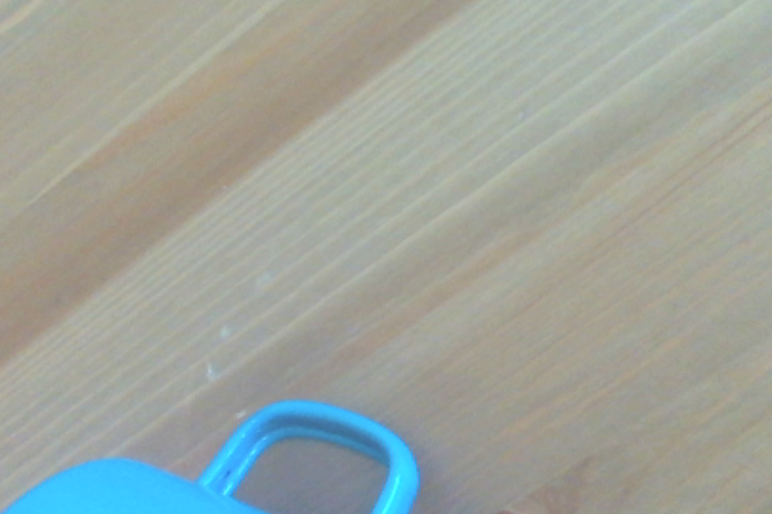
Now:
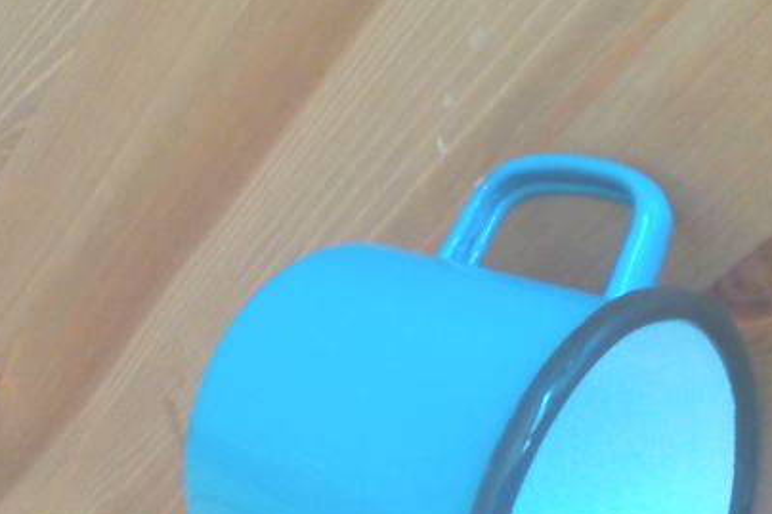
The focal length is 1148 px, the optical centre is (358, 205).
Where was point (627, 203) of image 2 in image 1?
[381, 461]
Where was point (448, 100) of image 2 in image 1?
[225, 332]
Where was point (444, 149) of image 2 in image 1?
[212, 378]
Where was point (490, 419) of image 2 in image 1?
out of view
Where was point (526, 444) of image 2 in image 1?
out of view
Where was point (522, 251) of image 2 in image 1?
[271, 489]
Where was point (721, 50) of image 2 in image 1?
[479, 341]
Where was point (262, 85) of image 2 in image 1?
[38, 278]
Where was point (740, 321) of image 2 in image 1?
out of view
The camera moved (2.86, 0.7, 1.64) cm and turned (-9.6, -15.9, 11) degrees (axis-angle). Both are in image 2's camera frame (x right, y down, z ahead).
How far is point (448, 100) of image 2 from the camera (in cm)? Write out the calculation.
Match in image 1: (225, 332)
Lens distortion: small
Without the rotation = (225, 332) rotated by (9.6, 15.9, -11) degrees = (553, 131)
Disparity in x = 553 − 448 = 105 px
Pixels from centre = 553 − 358 = 195 px
Depth = (focal length × move right − pixels from centre × move ahead) / disparity = (1148 × 2.86 − 195 × 1.64) / 105 = (3283.28 − 319.8) / 105 = 2963.48 / 105 = 28.2 cm
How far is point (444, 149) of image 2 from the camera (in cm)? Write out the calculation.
Match in image 1: (212, 378)
Lens distortion: small
Without the rotation = (212, 378) rotated by (9.6, 15.9, -11) degrees = (548, 179)
Disparity in x = 548 − 444 = 104 px
Pixels from centre = 548 − 358 = 190 px
Depth = (focal length × move right − pixels from centre × move ahead) / disparity = (1148 × 2.86 − 190 × 1.64) / 104 = (3283.28 − 311.6) / 104 = 2971.68 / 104 = 28.6 cm
